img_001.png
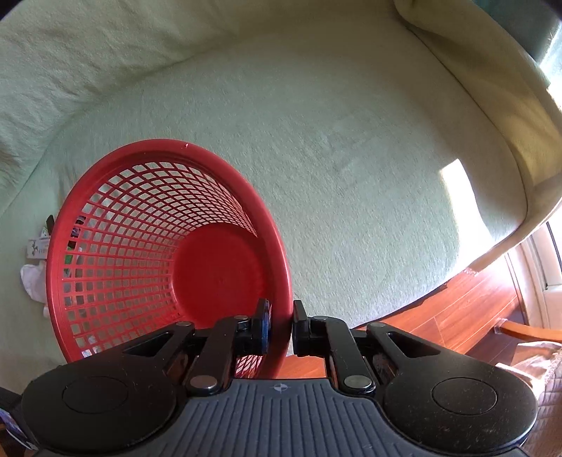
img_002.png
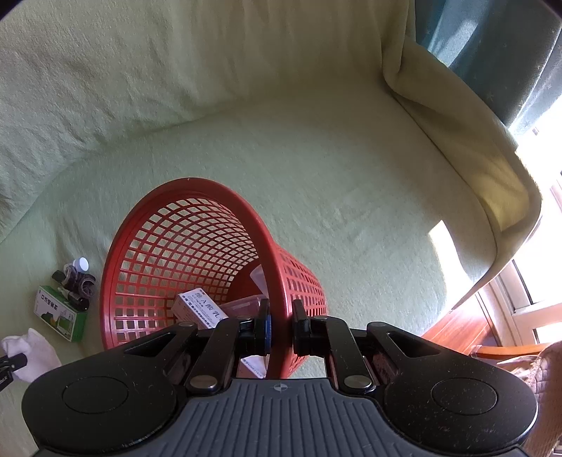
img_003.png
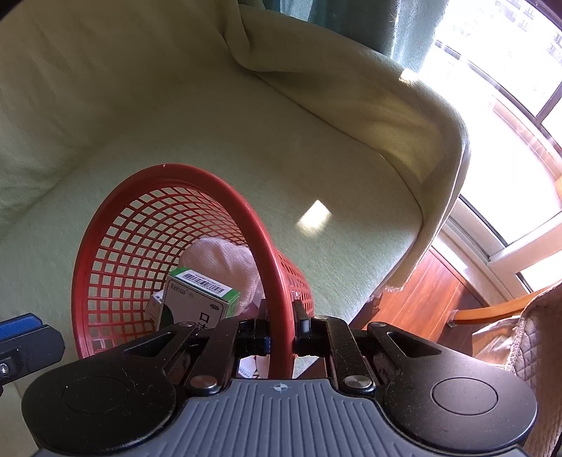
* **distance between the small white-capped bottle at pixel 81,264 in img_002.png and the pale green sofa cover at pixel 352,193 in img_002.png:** 48 cm
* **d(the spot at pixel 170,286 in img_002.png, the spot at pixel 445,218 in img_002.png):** 49 cm
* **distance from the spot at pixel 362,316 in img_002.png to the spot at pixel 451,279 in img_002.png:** 21 cm
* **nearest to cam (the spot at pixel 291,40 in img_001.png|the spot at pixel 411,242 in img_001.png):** The spot at pixel 411,242 in img_001.png
